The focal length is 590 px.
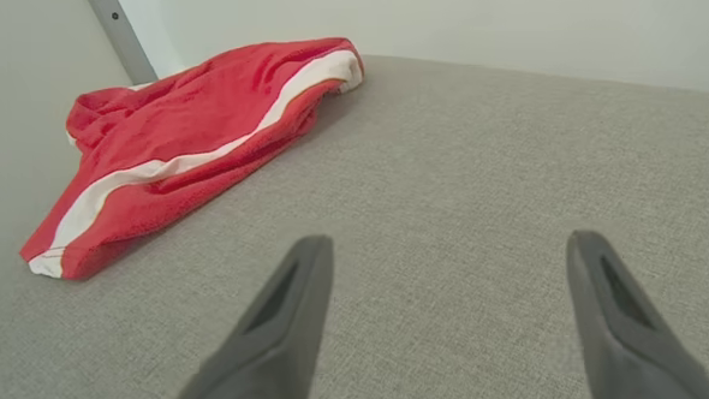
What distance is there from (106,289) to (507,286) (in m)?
0.23

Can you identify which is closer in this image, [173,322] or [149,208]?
[173,322]

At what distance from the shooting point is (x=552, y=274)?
0.802 ft

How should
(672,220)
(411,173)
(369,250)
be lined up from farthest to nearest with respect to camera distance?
(411,173) → (369,250) → (672,220)

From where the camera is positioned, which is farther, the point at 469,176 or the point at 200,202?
the point at 200,202

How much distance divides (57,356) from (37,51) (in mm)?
899

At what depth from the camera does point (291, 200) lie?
1.204 feet

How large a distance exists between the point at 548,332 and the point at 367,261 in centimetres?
10.4

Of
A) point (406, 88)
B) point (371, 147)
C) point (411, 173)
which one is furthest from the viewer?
point (406, 88)

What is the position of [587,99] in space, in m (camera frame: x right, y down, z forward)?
(0.157, -0.069, 0.381)

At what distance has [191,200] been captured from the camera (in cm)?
39.3

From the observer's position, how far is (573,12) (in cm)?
58.3

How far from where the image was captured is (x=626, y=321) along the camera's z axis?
0.08 m

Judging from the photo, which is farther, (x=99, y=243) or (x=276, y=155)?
(x=276, y=155)

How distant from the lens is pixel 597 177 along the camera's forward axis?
0.962 ft

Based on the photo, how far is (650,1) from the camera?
1.707 ft

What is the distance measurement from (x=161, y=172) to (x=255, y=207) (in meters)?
0.08

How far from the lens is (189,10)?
1114 millimetres

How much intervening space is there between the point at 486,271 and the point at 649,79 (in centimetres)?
40.9

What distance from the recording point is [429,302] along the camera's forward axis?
0.26 meters

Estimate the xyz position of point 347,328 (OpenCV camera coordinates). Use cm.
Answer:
(-0.2, 5.7, 26.1)

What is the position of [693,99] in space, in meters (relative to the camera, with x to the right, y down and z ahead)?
(0.216, -0.066, 0.346)

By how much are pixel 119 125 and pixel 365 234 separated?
252mm
